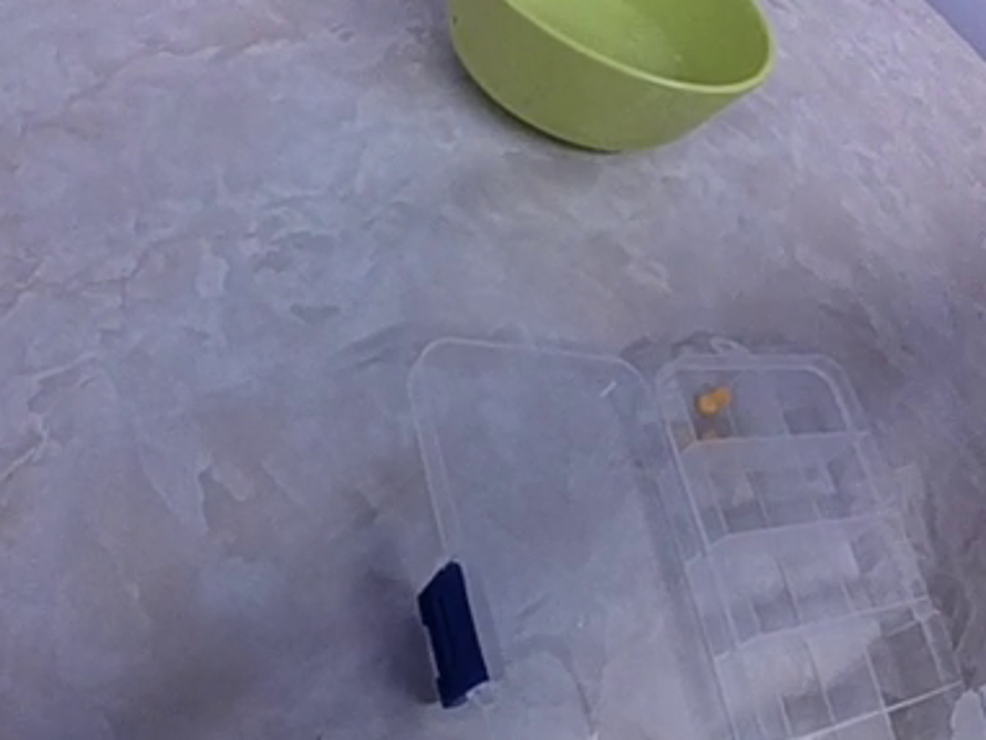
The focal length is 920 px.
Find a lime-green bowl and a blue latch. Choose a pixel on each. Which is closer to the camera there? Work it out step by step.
Lime-green bowl: at (606, 14), depth ≈ 31.6 cm
Blue latch: at (454, 632), depth ≈ 17.9 cm
Depths: 17.9 < 31.6
Closer: blue latch
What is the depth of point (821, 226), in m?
0.33
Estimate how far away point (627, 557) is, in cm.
22.1
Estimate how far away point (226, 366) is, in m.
0.20
